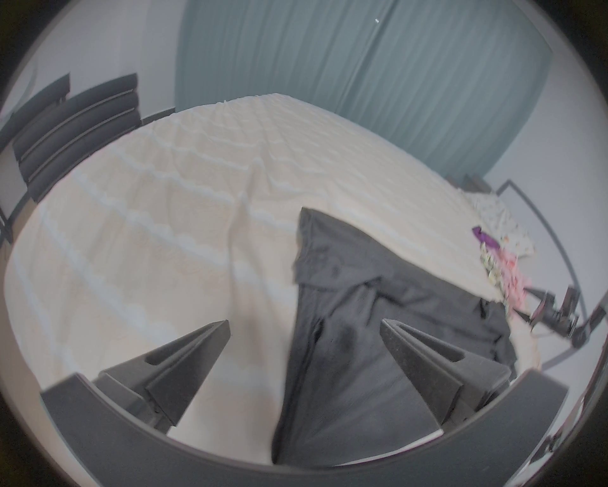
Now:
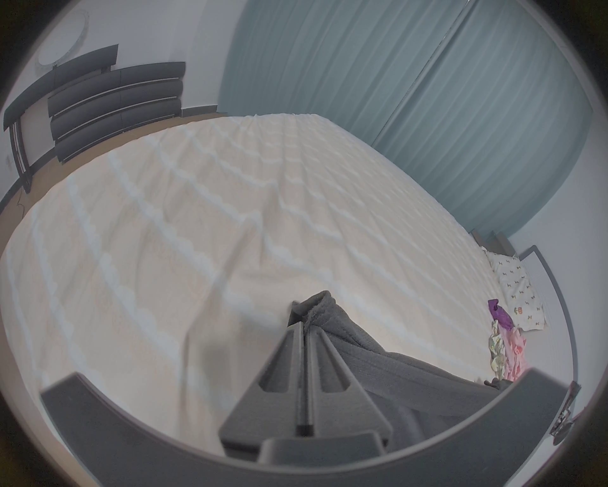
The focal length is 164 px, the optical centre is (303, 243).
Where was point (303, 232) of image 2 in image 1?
[296, 173]
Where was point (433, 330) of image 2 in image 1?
[423, 239]
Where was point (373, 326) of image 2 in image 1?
[370, 230]
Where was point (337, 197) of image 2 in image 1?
[315, 150]
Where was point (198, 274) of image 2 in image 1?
[223, 206]
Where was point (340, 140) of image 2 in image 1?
[305, 111]
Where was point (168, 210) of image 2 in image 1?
[181, 173]
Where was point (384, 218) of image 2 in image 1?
[359, 162]
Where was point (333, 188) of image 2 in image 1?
[310, 145]
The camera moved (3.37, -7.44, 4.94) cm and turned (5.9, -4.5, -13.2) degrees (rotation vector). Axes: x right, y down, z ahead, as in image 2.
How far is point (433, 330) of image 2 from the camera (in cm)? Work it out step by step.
Match in image 1: (423, 239)
Lens distortion: too large to triangulate
Estimated depth ≈ 22.1 cm
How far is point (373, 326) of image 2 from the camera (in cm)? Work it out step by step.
Match in image 1: (370, 230)
Lens distortion: too large to triangulate
Estimated depth ≈ 18.6 cm
